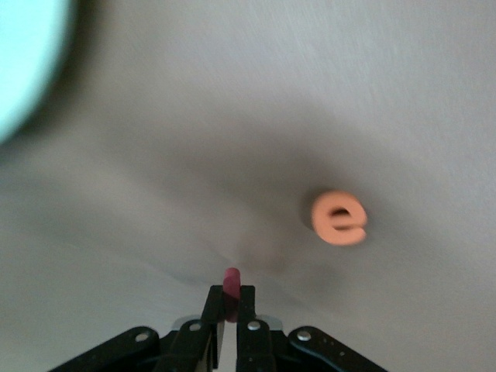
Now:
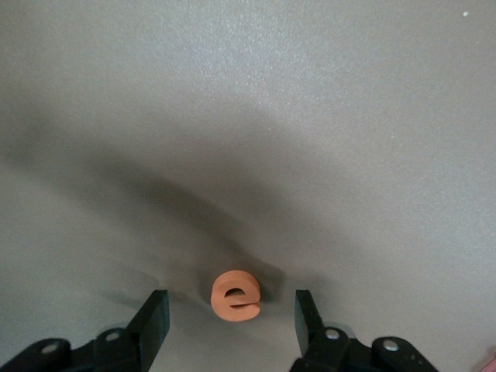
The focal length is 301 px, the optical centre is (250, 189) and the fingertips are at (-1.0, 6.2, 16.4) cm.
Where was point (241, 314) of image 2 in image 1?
[347, 237]
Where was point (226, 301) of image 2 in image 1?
[329, 223]
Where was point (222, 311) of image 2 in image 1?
[327, 235]
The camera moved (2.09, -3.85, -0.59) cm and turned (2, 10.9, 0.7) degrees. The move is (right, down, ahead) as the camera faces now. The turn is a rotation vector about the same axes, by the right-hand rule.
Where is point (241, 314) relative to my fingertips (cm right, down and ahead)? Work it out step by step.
Match in image 1: (347, 237)
Lens distortion: small
Corrected for the turn = (347, 237) rotated by (-2, -10.9, -0.7) degrees = (288, 245)
Shift in y = 245 − 314 = -69 px
Pixels from centre = 245 − 189 = 56 px
Depth = (focal length × move down − pixels from centre × move ahead) / shift = (301 × (-3.85) − 56 × (-0.59)) / (-69) = (-1158.85 − (-33.04)) / (-69) = -1125.81 / (-69) = 16.3 cm
Right of the camera = (x − centre x) × depth / focal length = (241 − 250) × 16.3 / 301 = -0.5 cm
Down from the camera = (y − centre y) × depth / focal length = (314 − 189) × 16.3 / 301 = 6.8 cm
From the fingertips = (right, down, depth) − fingertips = (-0.5, 6.8, 16.3) − (-1.0, 6.2, 16.4) = (0.5, 0.6, -0.1) cm
Between the fingers? yes
